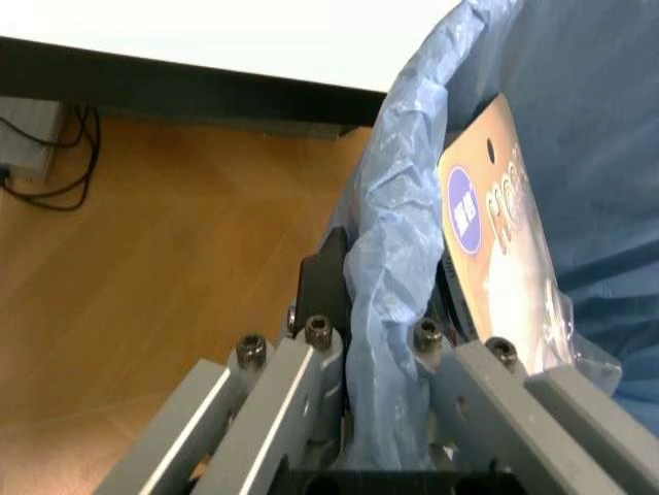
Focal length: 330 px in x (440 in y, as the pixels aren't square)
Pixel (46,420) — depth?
63.8 cm
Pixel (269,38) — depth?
16.5 cm
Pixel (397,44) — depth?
20.2 cm
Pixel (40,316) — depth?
68.8 cm
